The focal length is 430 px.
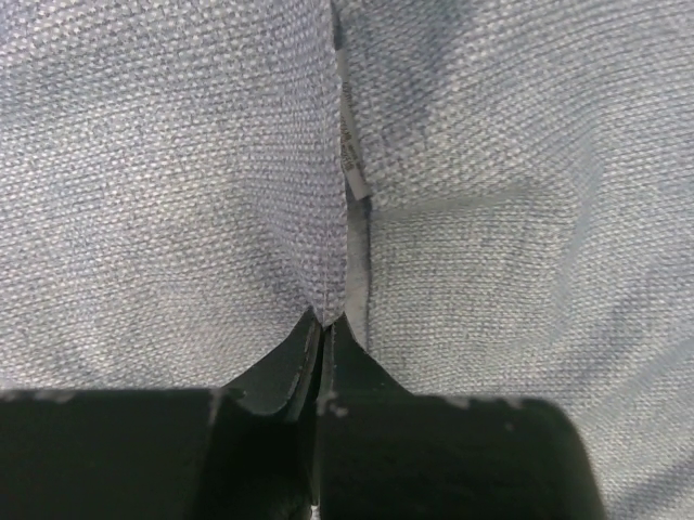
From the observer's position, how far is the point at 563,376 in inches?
7.16

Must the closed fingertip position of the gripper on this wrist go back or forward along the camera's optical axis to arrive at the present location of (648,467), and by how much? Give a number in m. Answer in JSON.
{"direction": "forward", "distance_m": 0.048}

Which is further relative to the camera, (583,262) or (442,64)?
(583,262)

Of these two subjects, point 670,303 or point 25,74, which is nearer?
point 25,74

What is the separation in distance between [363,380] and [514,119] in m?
0.10

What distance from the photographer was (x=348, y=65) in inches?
4.93

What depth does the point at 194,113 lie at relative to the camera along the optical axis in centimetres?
13.3

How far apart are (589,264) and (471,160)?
0.07 m

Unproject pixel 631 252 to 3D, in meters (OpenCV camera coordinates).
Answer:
(0.111, -0.005, 0.164)

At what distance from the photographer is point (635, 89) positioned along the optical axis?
0.14 meters

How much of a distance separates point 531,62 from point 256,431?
13.3cm

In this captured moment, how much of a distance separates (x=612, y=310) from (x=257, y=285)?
0.14 m

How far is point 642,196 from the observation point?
0.510 feet

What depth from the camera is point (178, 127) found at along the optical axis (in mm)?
134

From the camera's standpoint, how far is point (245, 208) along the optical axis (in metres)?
0.14

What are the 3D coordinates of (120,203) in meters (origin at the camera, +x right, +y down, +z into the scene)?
(-0.074, -0.021, 0.141)

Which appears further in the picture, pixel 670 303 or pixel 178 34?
pixel 670 303

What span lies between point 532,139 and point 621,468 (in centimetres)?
16.4

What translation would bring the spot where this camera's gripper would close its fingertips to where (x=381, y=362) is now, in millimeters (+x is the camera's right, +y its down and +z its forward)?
(20, 22, 22)

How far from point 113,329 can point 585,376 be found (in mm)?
191

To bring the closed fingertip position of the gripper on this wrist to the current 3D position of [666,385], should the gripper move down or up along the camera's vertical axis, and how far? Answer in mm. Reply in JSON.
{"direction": "down", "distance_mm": 37}

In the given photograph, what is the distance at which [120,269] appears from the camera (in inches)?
5.84

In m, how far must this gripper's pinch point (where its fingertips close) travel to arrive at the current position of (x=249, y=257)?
0.04

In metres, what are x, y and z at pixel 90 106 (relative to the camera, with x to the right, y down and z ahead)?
(-0.078, -0.049, 0.130)

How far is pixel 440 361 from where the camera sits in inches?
6.88
